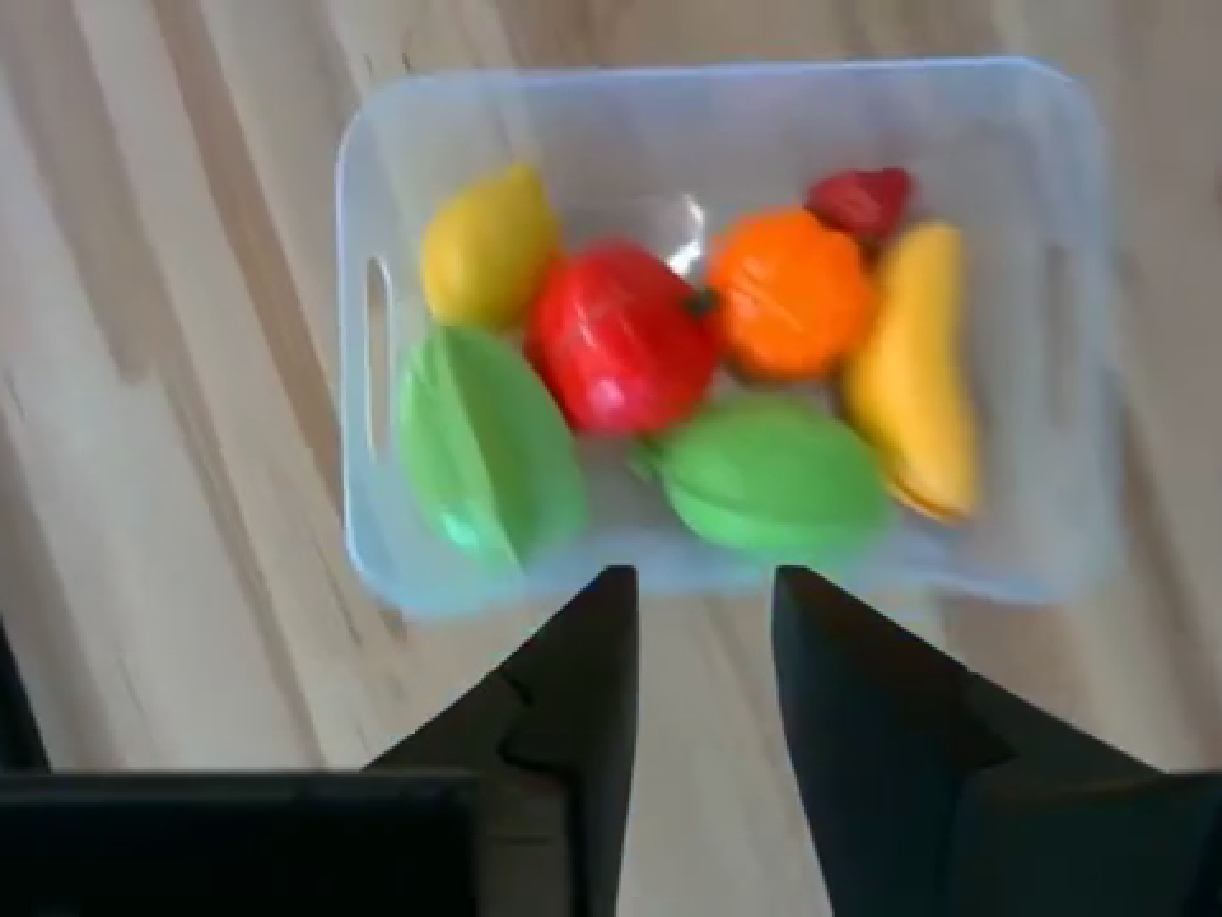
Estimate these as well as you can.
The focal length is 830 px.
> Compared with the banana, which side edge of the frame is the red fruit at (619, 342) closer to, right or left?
left
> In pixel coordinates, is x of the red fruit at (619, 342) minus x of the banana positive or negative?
negative
